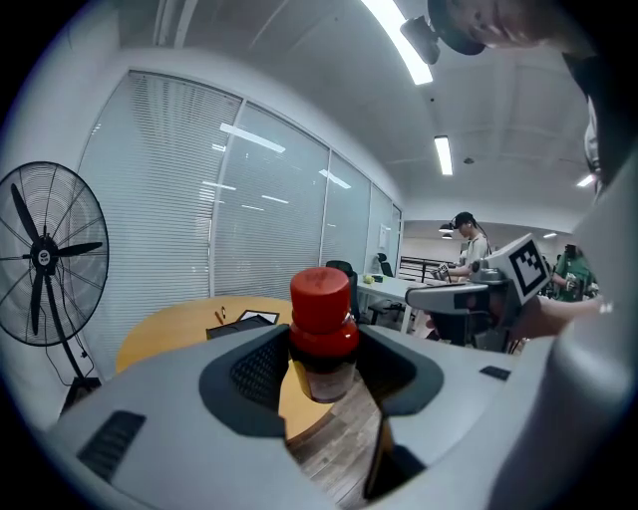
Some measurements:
Tell me the distance from the camera to pixel (390, 316).
(a) 1.53 metres (b) 7.68 metres (c) 2.62 metres (d) 4.48 metres
Answer:
(c)
In this picture, how far from the camera is the small bottle at (323, 321)?
(a) 0.71 metres (b) 0.35 metres (c) 0.17 metres (d) 0.08 metres
Answer:
(d)
the depth at pixel (273, 214)?
(a) 2.07 metres (b) 0.76 metres (c) 1.26 metres (d) 0.46 metres
Answer:
(c)
